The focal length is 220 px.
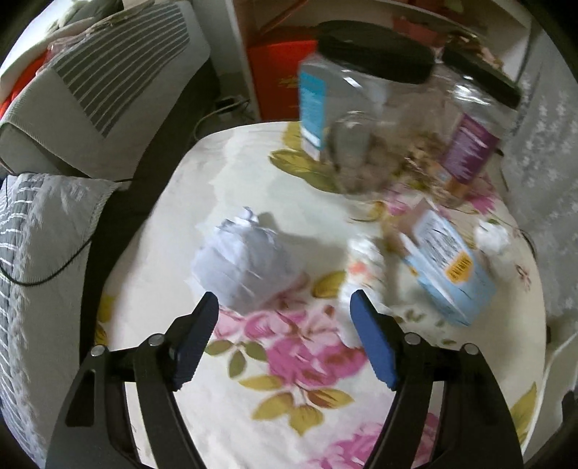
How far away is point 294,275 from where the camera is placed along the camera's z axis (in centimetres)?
17.5

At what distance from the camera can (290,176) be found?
0.798 ft

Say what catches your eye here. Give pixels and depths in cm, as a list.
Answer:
- crumpled white paper ball (246, 260): 13.9 cm
- light blue carton (452, 274): 15.5 cm
- floral tablecloth (289, 379): 16.4 cm
- twisted white wrapper (365, 260): 16.6 cm

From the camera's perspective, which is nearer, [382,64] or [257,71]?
[382,64]

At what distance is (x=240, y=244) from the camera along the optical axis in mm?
139

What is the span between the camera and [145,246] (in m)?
0.24

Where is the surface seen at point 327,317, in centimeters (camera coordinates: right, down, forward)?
(3.7, 6.9, 18.4)

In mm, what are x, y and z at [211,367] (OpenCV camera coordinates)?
(-68, 119, 173)

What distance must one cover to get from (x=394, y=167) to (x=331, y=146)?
0.09 m

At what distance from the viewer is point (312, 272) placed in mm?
198

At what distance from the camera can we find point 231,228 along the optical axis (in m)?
0.15

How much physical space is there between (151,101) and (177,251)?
1.437ft

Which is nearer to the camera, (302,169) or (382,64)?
(382,64)

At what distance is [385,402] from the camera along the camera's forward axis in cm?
14.3

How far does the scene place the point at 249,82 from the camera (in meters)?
0.56

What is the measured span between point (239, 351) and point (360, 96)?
22.4 cm

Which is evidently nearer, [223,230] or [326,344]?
[223,230]

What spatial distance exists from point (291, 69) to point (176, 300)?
67.7 centimetres
